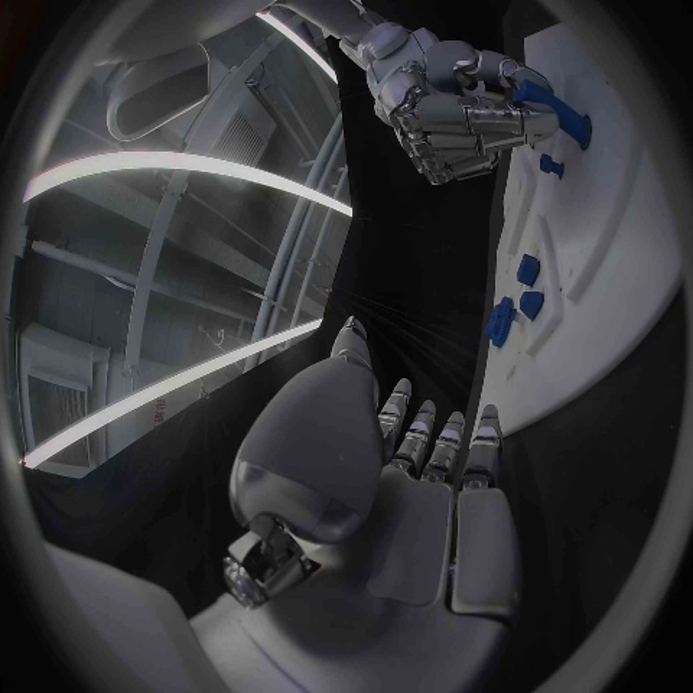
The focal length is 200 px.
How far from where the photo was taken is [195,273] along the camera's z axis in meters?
1.680

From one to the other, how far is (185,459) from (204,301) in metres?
1.811

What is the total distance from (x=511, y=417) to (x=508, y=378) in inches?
1.66

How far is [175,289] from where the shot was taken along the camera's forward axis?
1.552 meters

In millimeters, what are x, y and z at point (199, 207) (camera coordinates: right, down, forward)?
(-1521, -1149, 1461)

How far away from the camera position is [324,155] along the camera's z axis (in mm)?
2098

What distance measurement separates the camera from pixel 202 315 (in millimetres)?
1912

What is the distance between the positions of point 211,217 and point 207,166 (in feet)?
2.785

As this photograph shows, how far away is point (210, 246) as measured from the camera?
1695 mm

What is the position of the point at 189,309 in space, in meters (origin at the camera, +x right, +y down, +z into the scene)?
(-1.789, -0.340, 1.762)

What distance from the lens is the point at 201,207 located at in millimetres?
1471

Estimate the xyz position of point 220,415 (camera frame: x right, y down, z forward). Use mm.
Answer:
(-616, 261, 799)

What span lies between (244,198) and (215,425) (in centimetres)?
203.4

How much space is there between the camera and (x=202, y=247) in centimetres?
164.0

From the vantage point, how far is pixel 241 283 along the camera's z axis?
2.156 meters

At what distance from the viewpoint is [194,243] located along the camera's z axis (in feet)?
5.086
